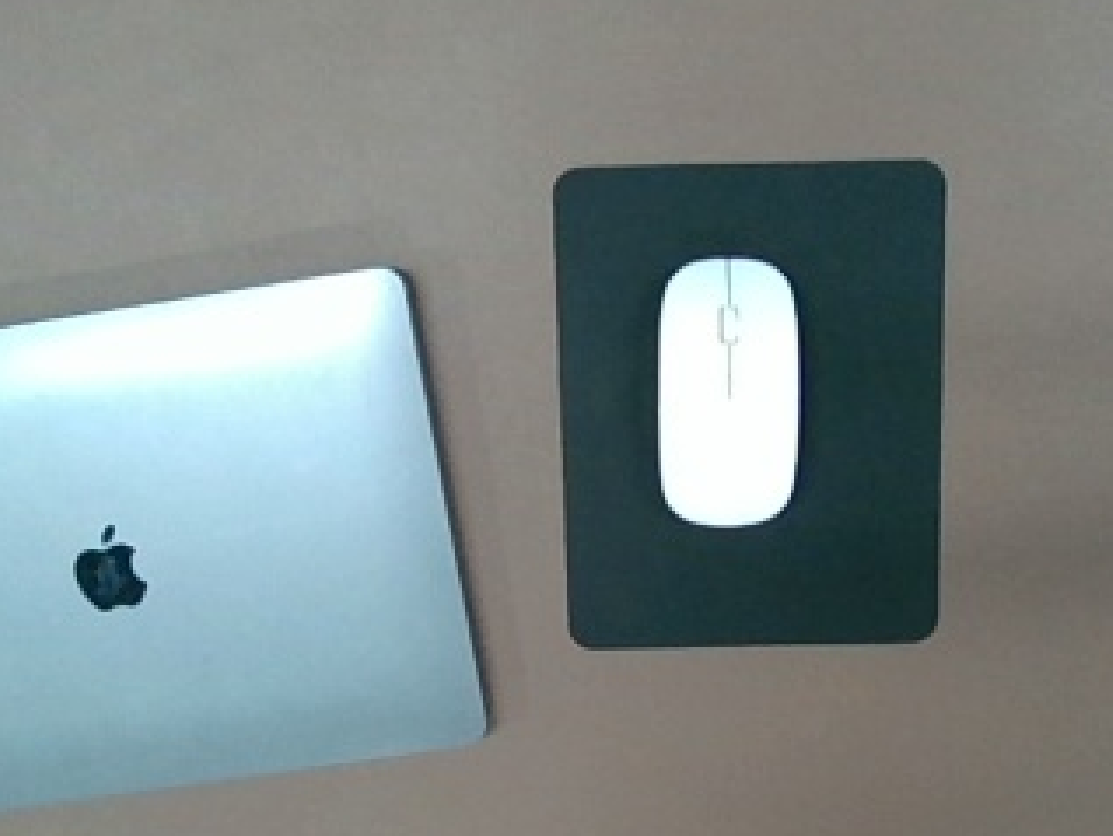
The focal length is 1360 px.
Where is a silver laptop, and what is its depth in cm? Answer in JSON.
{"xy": [117, 550], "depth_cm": 59.1}
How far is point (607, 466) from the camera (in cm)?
59.3
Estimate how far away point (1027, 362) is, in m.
0.585
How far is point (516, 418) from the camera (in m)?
0.589
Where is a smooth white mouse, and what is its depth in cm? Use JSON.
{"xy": [726, 313], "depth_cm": 56.2}
